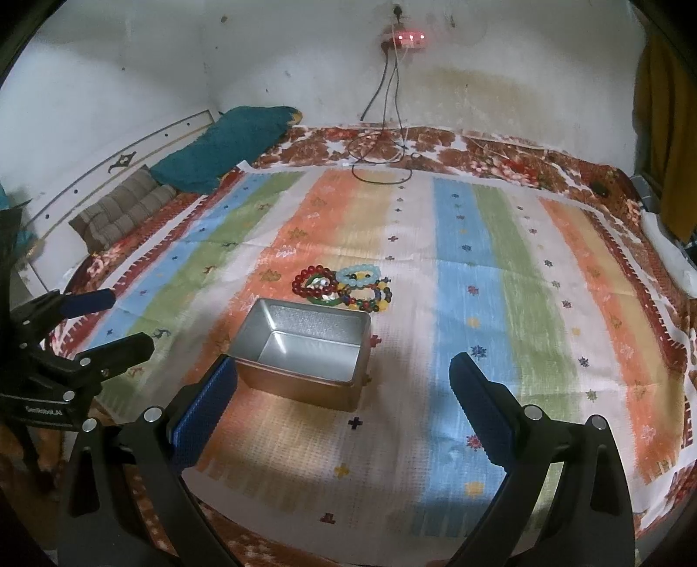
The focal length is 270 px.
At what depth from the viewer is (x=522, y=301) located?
0.364 meters

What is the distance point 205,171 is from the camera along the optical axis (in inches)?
30.40

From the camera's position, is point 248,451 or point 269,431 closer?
point 248,451

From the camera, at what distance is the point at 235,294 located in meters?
0.408

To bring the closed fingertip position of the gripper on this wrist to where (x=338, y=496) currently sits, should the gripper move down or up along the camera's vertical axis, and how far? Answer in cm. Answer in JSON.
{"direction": "down", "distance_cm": 16.3}

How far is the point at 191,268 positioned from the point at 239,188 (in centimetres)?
37.4

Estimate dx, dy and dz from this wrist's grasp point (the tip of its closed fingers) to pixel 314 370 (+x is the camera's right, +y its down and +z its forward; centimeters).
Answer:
(-4.2, 6.5, 18.2)

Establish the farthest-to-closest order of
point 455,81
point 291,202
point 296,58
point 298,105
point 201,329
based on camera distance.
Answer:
point 298,105, point 296,58, point 455,81, point 291,202, point 201,329

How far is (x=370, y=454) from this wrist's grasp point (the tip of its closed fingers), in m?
0.168

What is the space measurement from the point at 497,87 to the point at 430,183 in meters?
0.587

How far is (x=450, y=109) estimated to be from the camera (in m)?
0.828

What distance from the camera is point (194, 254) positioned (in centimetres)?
50.8

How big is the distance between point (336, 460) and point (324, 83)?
48.04 inches

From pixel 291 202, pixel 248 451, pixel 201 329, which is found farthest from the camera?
pixel 291 202

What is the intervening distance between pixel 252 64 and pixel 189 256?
1.019m

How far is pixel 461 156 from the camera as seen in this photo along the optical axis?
79.1cm

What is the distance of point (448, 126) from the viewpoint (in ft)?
2.893

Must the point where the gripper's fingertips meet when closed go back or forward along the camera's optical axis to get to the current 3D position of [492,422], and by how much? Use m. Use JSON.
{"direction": "back", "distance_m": 0.058}

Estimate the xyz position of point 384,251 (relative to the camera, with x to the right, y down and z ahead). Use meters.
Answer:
(0.065, -0.062, 0.472)

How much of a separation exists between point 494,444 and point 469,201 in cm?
64.7

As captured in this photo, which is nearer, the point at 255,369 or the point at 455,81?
the point at 255,369

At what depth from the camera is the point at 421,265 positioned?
435 mm

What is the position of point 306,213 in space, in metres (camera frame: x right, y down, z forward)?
(-0.092, -0.160, 0.582)

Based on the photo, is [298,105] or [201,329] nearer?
[201,329]

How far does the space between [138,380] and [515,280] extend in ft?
2.042

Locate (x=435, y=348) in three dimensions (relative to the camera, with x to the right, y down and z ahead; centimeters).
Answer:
(11.1, 7.9, 32.0)

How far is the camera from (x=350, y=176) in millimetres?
718
